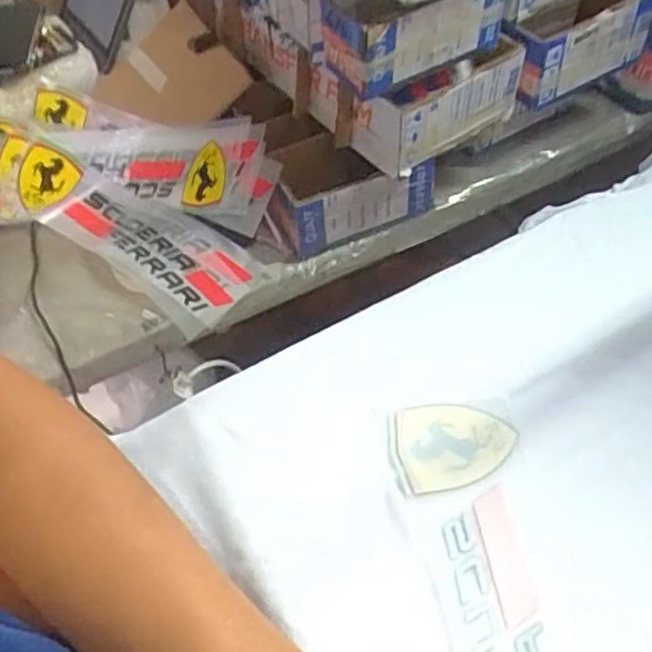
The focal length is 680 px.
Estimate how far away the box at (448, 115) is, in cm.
65.4
